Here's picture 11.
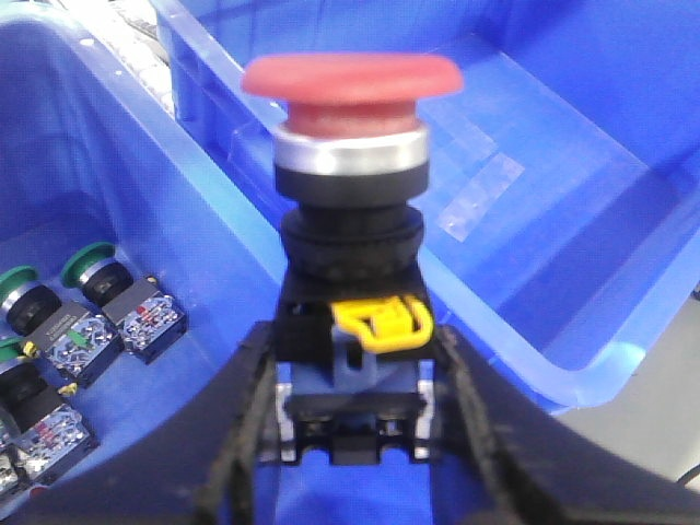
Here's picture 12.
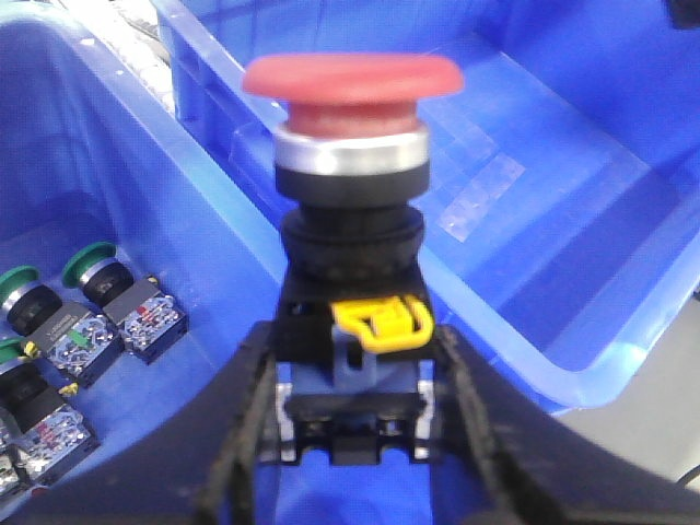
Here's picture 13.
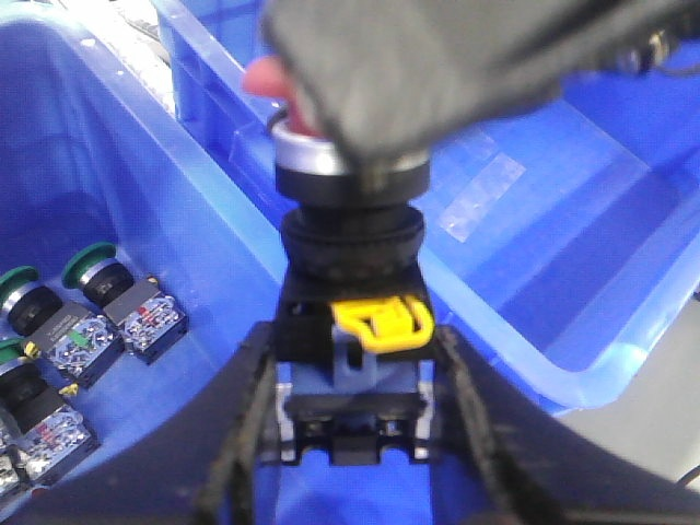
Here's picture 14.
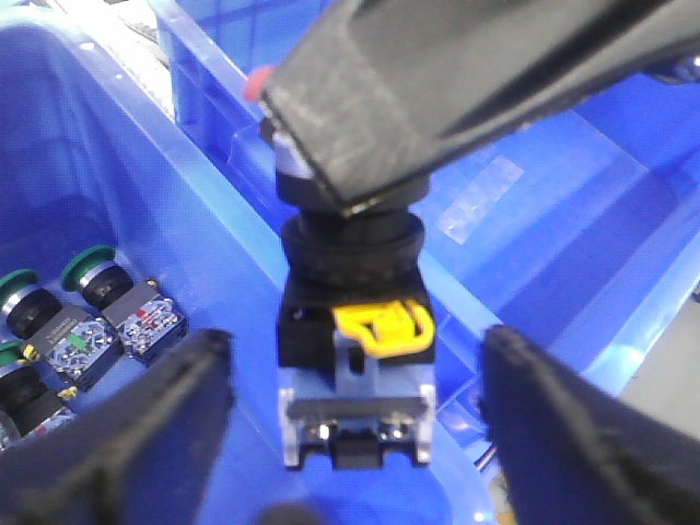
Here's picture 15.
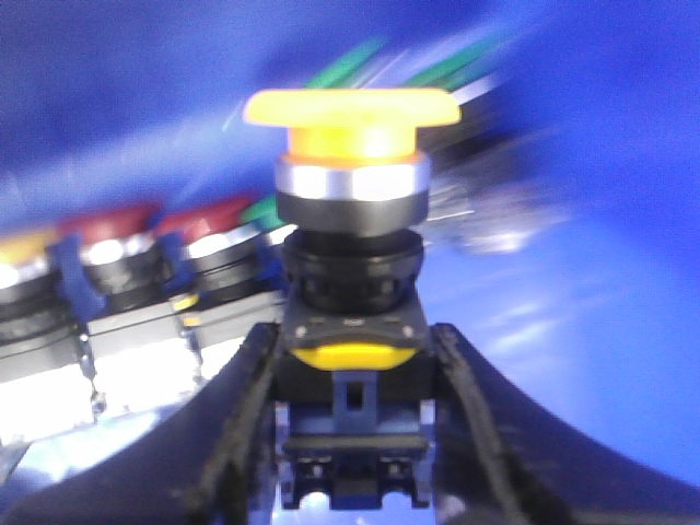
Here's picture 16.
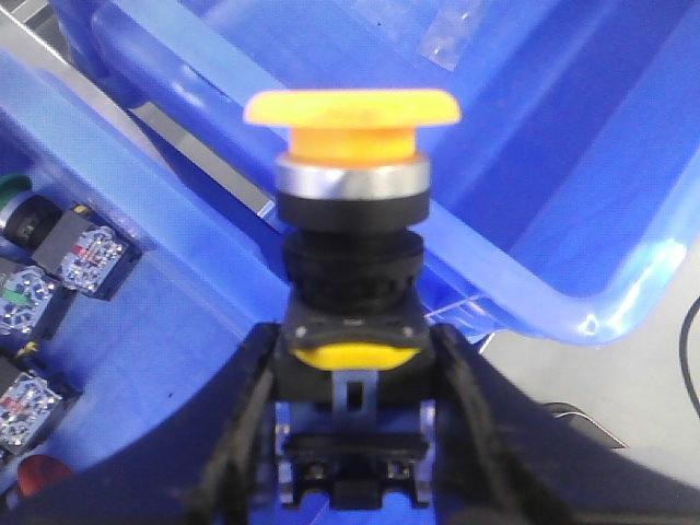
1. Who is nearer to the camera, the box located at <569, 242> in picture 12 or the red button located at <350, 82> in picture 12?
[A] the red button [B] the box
A
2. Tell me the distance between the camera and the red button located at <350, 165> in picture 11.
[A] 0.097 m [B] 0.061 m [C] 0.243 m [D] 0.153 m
A
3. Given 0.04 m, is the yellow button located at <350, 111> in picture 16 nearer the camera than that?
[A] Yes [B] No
B
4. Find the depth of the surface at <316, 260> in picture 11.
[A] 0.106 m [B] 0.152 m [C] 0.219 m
A
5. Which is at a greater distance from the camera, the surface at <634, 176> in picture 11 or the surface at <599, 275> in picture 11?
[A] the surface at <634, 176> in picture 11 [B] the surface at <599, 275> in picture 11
A
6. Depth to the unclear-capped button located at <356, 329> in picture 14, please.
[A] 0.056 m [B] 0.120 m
B
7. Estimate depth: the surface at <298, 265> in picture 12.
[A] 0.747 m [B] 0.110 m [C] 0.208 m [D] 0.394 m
B
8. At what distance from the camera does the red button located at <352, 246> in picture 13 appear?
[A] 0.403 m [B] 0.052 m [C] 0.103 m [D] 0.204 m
C
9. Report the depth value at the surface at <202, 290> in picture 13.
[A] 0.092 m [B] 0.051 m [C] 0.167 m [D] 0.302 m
D
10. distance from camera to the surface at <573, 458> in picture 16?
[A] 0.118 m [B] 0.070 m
B
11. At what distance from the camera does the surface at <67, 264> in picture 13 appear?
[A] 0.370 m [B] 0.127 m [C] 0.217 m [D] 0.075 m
A
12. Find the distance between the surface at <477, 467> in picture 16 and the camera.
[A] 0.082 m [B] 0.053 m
A
